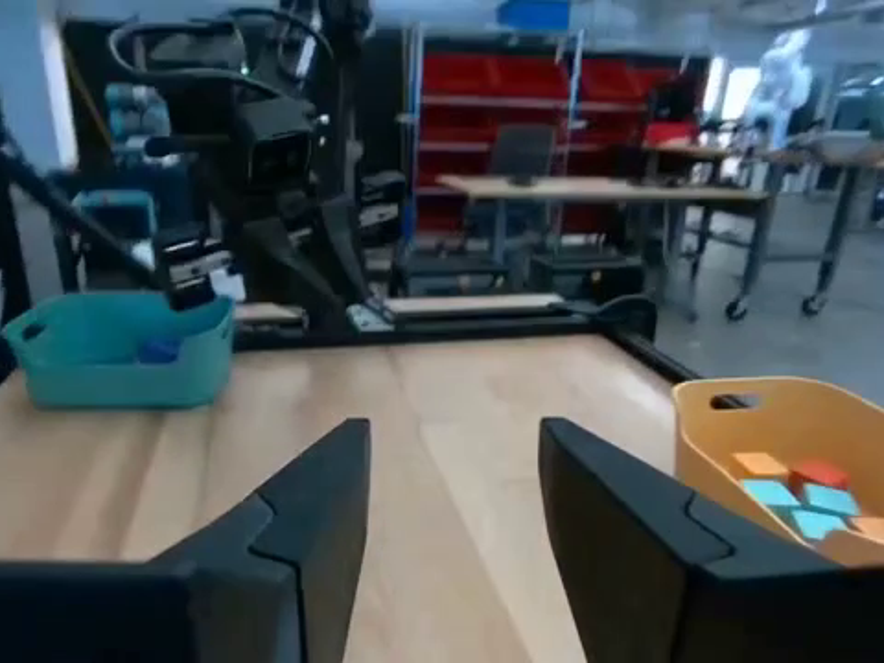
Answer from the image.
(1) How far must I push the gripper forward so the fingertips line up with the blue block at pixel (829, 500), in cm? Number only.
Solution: 25.2
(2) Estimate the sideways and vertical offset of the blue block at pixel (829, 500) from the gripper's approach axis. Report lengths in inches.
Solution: right: 11.6 and down: 7.8
